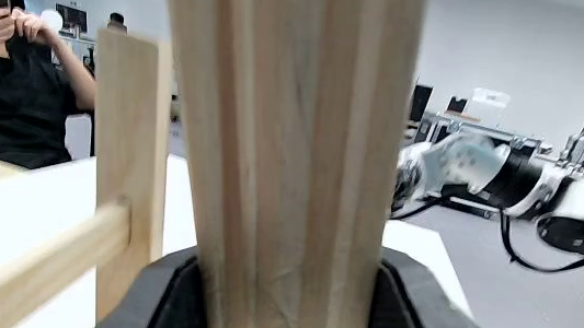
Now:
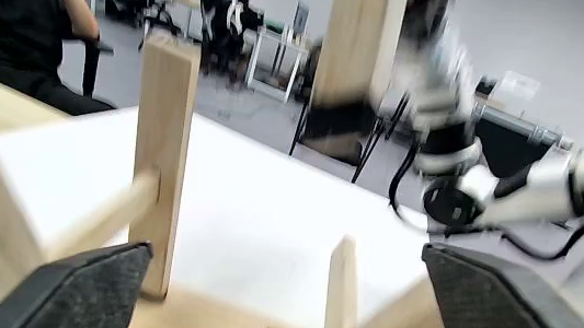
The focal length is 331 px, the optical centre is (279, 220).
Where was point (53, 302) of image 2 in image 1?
on the gripper
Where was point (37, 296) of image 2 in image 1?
on the gripper
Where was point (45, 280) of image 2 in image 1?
on the gripper
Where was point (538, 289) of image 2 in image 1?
on the gripper
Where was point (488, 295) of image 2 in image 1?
on the gripper
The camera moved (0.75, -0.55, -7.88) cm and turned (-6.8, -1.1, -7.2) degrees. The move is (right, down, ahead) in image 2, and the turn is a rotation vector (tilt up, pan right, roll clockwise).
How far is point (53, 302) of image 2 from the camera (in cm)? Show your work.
Match in image 1: it moves with the camera, so can't triangulate
Depth by eye ≈ 5.9 cm
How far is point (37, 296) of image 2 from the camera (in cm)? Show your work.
Match in image 1: it moves with the camera, so can't triangulate
Depth by eye ≈ 5.9 cm
